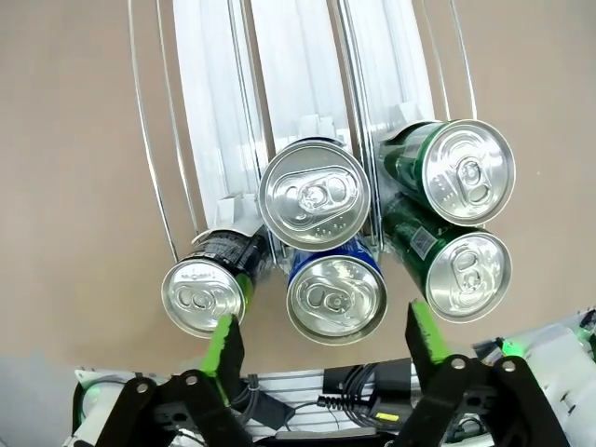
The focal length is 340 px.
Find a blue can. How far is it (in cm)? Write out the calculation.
Location: (336, 302)
Edges: (287, 306), (384, 282)
Span in pixels = √((384 − 287)² + (306 − 282)²) = 100 px
Actual span ≈ 5.0 cm
Depth = focal length × actual span ÷ span in pixels = 340 × 5.0 ÷ 100 = 17.0 cm
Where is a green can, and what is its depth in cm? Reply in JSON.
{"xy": [453, 167], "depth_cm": 14.2}
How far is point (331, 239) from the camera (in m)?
0.154
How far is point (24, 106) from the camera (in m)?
0.284
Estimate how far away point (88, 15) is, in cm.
25.5
